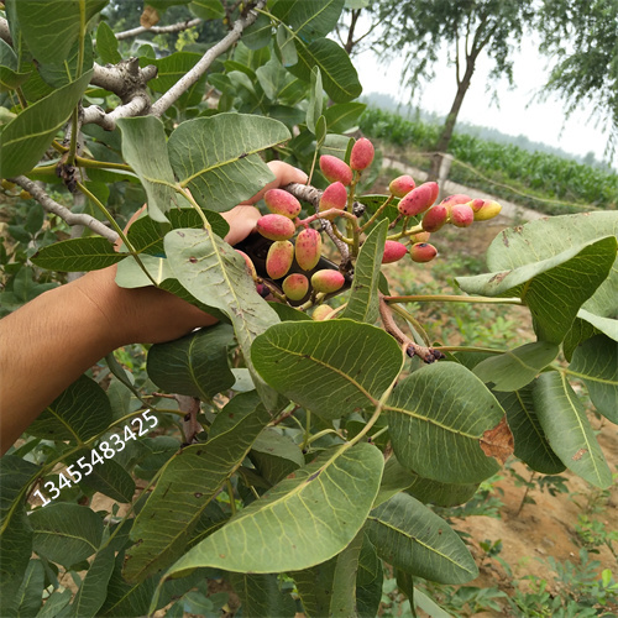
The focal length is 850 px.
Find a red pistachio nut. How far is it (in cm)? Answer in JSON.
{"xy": [418, 199], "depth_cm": 42.5}
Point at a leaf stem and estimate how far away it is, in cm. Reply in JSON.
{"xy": [451, 299], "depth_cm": 41.3}
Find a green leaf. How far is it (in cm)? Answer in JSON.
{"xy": [298, 517], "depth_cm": 33.2}
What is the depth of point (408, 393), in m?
0.37
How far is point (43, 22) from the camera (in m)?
0.35
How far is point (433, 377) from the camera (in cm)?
36.3
